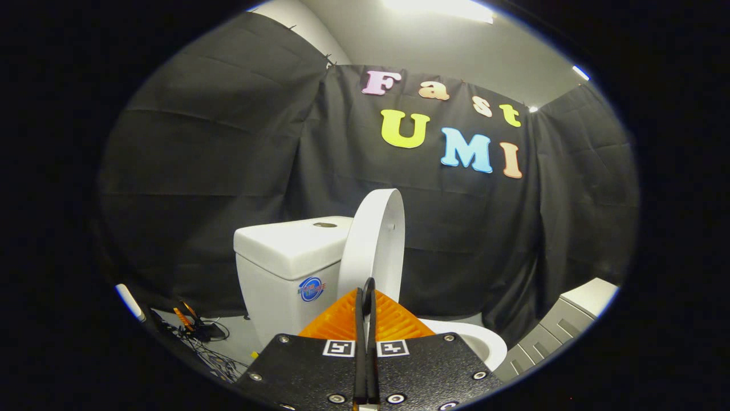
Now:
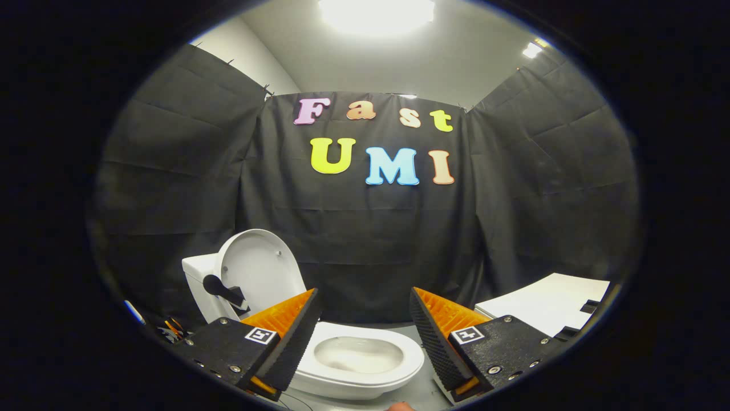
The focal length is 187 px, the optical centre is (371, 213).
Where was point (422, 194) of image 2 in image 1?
[493, 184]
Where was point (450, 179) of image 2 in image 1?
[519, 174]
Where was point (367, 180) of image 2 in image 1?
[442, 160]
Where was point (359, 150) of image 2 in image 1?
[433, 129]
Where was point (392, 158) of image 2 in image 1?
[468, 142]
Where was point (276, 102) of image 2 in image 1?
[341, 70]
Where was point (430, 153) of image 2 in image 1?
[501, 144]
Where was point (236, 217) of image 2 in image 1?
[289, 182]
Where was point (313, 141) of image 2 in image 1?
[385, 112]
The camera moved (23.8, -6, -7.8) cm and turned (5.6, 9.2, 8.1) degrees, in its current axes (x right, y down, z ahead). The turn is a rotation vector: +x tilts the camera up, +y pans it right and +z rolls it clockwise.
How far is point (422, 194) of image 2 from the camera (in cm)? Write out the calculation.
Same point in image 1: (493, 184)
Lens distortion: too large to triangulate
Depth ≈ 121.0 cm
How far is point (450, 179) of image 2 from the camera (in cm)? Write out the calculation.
Same point in image 1: (519, 174)
Lens distortion: too large to triangulate
Depth ≈ 123.4 cm
